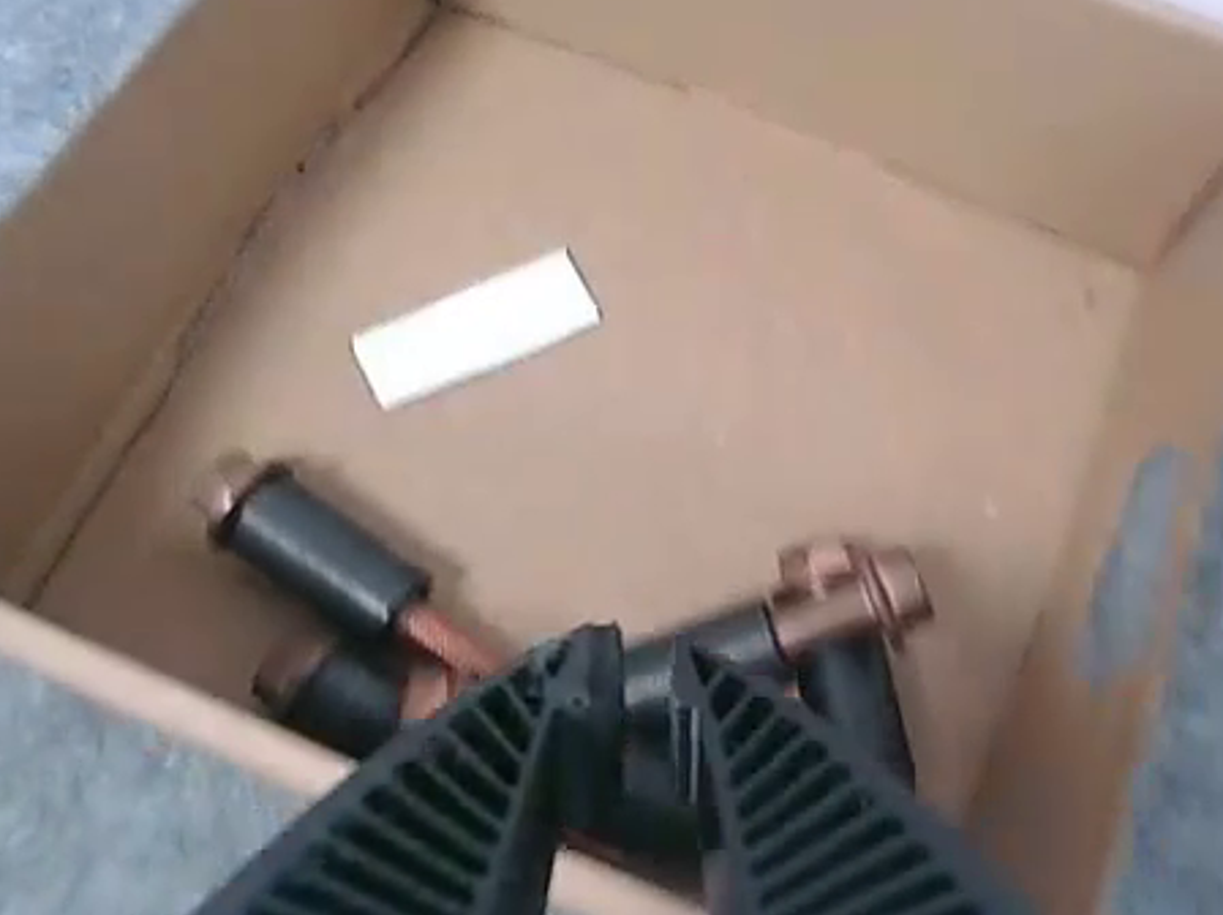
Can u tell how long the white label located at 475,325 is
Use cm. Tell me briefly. 5.2 cm or so.
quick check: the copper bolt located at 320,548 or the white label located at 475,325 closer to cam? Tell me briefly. Closer: the copper bolt
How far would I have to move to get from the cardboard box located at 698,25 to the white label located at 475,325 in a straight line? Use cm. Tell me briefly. Around 8.7 cm.
